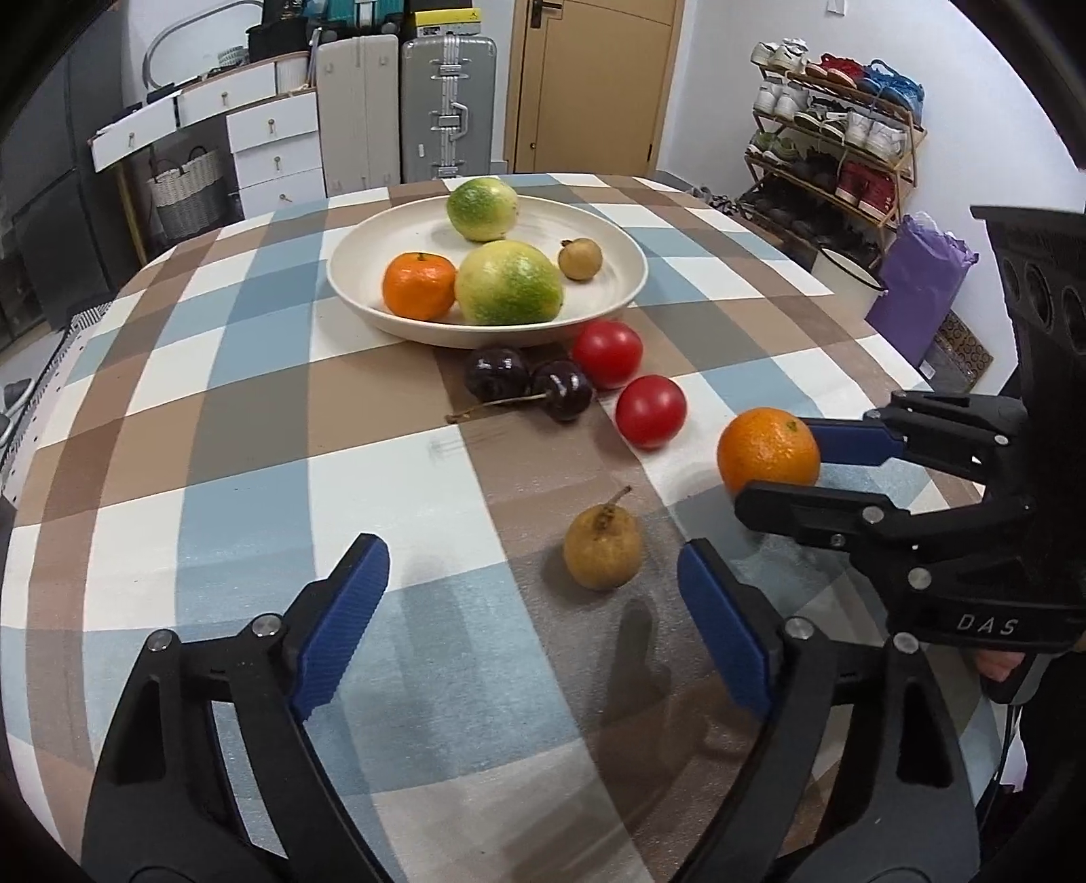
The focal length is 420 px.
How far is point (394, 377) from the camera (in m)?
0.20
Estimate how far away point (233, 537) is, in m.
0.14
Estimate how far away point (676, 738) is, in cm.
10.3
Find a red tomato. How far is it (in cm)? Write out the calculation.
Position in the image: (650, 412)
Endpoints: (624, 437), (677, 385)
Size in the image = sqrt((677 - 624)**2 + (437 - 385)**2) = 74 px
Actual size ~ 3.2 cm
Depth = focal length * actual size / size in the image = 420 * 3.2 / 74 = 18.2 cm
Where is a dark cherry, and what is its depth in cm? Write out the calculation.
Position in the image: (495, 372)
Endpoints: (464, 379), (526, 367)
Size in the image = sqrt((526 - 464)**2 + (379 - 367)**2) = 63 px
Actual size ~ 2.8 cm
Depth = focal length * actual size / size in the image = 420 * 2.8 / 63 = 18.7 cm
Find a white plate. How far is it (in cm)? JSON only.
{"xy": [420, 225], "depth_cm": 30.5}
